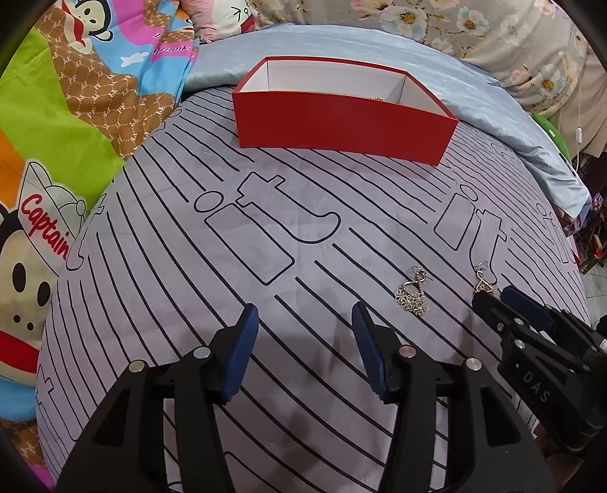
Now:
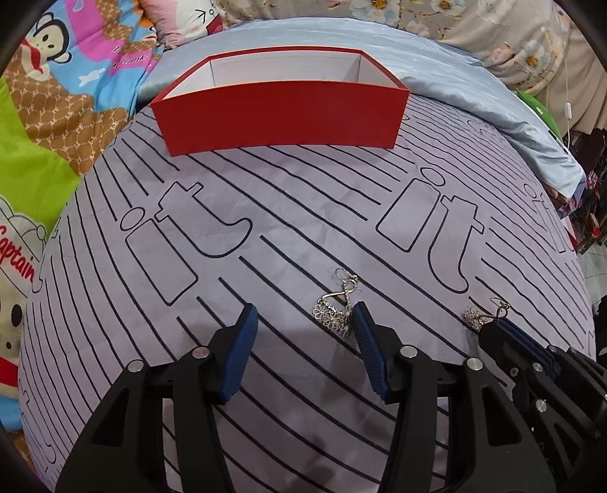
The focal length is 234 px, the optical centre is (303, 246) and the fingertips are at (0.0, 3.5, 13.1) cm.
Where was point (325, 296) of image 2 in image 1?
[405, 283]
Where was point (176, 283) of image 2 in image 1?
[271, 264]
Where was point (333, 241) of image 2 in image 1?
[405, 238]
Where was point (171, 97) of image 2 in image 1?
[246, 92]
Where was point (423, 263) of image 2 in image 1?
[467, 260]
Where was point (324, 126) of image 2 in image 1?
[388, 141]
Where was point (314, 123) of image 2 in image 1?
[381, 137]
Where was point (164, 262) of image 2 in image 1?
[256, 244]
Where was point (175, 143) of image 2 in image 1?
[248, 135]
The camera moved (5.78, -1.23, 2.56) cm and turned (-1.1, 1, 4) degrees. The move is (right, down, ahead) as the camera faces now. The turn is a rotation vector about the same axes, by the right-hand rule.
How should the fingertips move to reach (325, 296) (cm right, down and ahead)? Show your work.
In image 1: (405, 283)
Lens distortion: too large to triangulate
Depth by eye ≈ 13.0 cm
Right of the camera = (x - centre x) · depth / focal length = (325 - 303) · 13.0 / 234 = 1.2 cm
Down from the camera = (y - centre y) · depth / focal length = (296 - 246) · 13.0 / 234 = 2.8 cm
From the fingertips = (right, down, depth) - fingertips = (1.2, 2.8, 13.0) - (0.0, 3.5, 13.1) = (1.2, -0.7, -0.1) cm
Between the fingers? yes
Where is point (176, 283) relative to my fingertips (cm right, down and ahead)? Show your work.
In image 1: (271, 264)
Lens distortion: too large to triangulate
Depth by eye ≈ 13.1 cm
Right of the camera ≈ -8.1 cm
Down from the camera ≈ 2.4 cm
From the fingertips = (right, down, depth) - fingertips = (-8.1, 2.4, 13.1) - (0.0, 3.5, 13.1) = (-8.1, -1.1, 0.0) cm
Between the fingers? no
